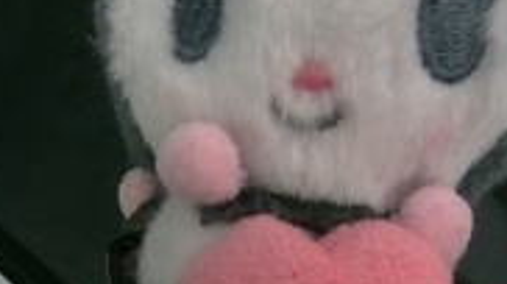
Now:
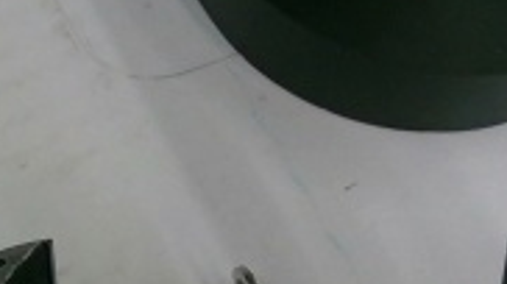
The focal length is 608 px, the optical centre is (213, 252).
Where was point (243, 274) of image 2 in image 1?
out of view
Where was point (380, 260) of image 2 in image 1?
out of view
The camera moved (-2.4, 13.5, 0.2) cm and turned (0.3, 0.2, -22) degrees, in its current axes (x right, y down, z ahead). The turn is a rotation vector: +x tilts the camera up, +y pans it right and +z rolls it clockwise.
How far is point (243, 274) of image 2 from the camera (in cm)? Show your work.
In image 1: out of view, so can't triangulate
Depth ~ 15.7 cm
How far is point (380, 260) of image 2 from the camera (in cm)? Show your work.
In image 1: out of view, so can't triangulate
Depth ~ 16.9 cm
